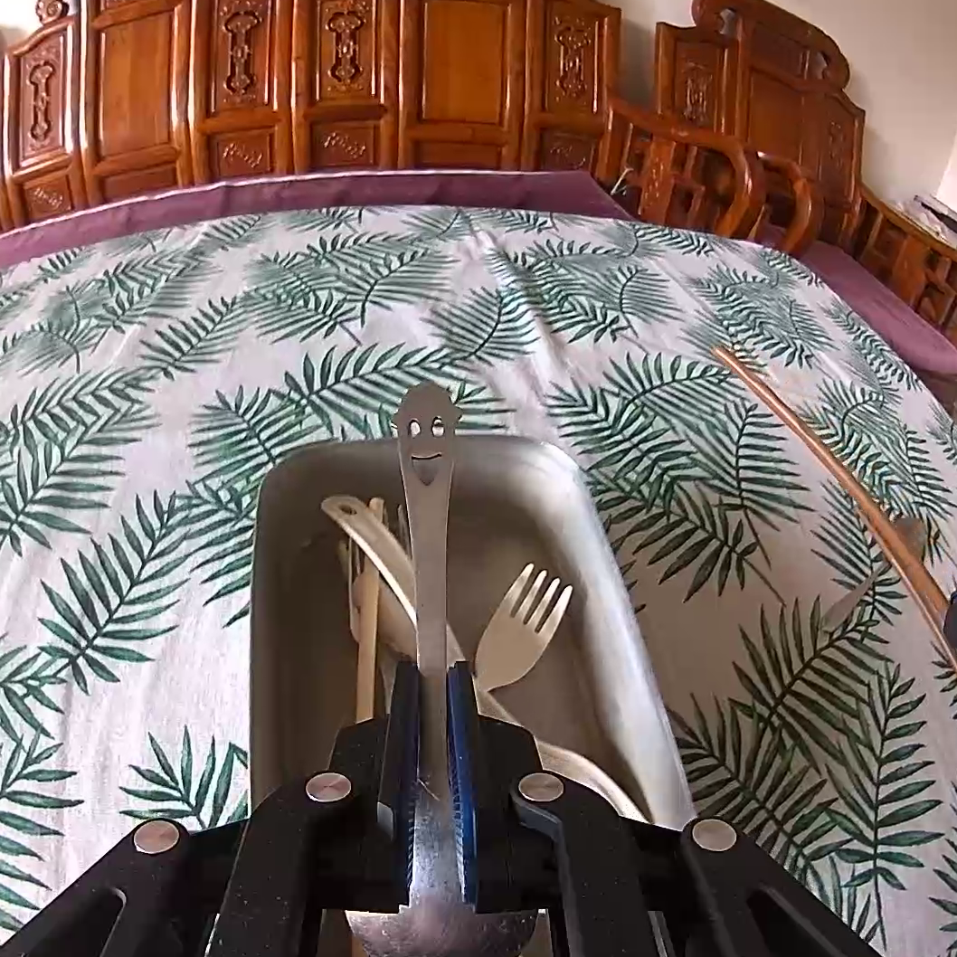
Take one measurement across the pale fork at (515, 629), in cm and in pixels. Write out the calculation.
Real size ≈ 2.5 cm
Opposite edges: (492, 616), (545, 647)
Apparent size = √((545 - 492)² + (647 - 616)²) = 61 px
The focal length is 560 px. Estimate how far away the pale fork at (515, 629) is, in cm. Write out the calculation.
Depth = focal length × real size / apparent size = 560 × 2.5 / 61 = 23.0 cm
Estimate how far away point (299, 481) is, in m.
0.21
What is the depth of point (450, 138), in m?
0.96
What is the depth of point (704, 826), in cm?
6.7
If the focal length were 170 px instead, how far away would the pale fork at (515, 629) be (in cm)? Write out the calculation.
Depth = focal length × real size / apparent size = 170 × 2.5 / 61 = 7.0 cm
